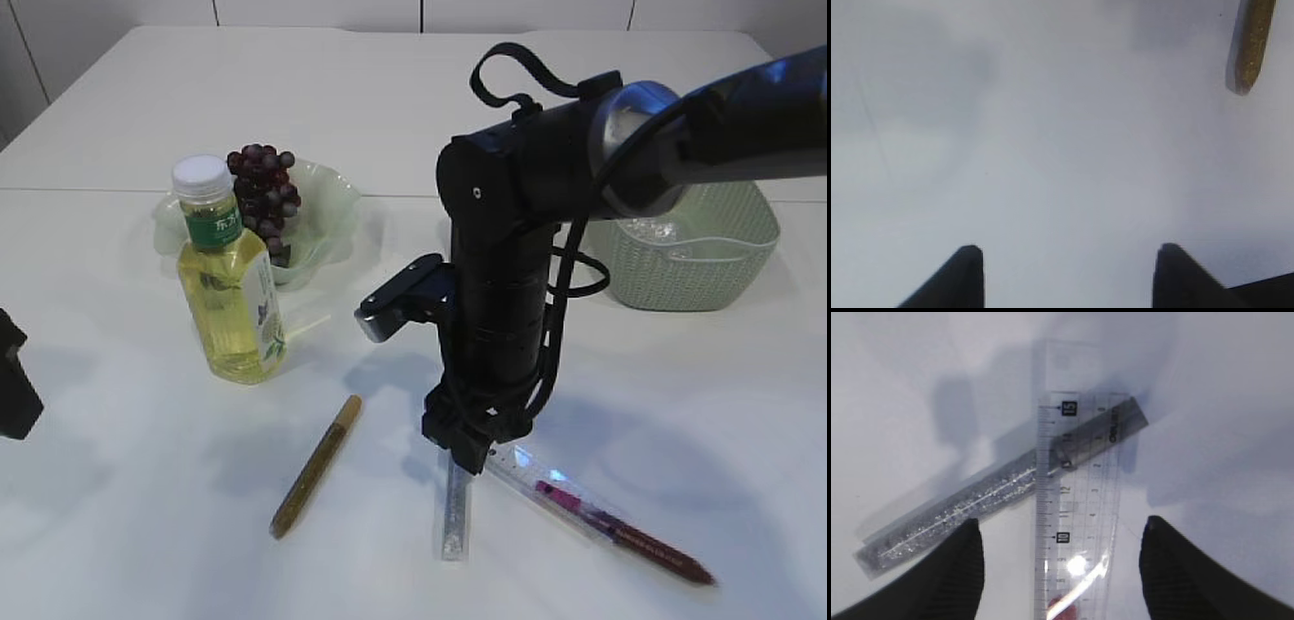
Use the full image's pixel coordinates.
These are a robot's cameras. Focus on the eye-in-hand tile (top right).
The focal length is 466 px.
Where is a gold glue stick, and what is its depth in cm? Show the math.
Position in the image: (1258, 18)
Endpoints: (1245, 14), (1271, 20)
Span in the image = √((1271 − 1245)² + (20 − 14)²) = 27 px
Physical span ≈ 1.5 cm
Distance = focal length × physical span ÷ span in the image = 466 × 1.5 ÷ 27 = 25.9 cm
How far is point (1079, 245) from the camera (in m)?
0.286
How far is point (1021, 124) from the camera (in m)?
0.270
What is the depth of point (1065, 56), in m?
0.265
